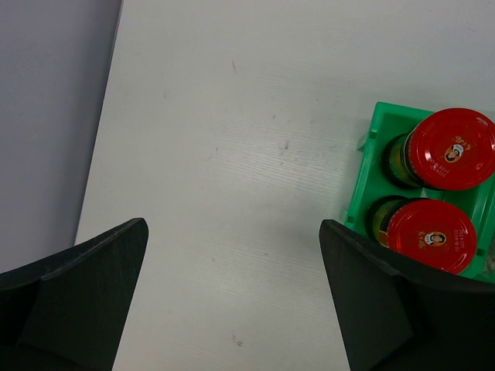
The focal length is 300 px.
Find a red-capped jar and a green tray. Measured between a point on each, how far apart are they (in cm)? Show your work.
Red-capped jar: at (447, 154), depth ≈ 23.7 cm
Green tray: at (392, 120), depth ≈ 30.6 cm
Difference across the image ≈ 4.4 cm
Depth difference = 30.6 - 23.7 = 6.9 cm
Straight-line distance = sqrt(difference across the image^2 + depth difference^2) = sqrt(4.4^2 + 6.9^2) = 8.2 cm
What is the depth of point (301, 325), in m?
0.40
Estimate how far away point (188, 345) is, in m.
0.43
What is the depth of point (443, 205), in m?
0.24
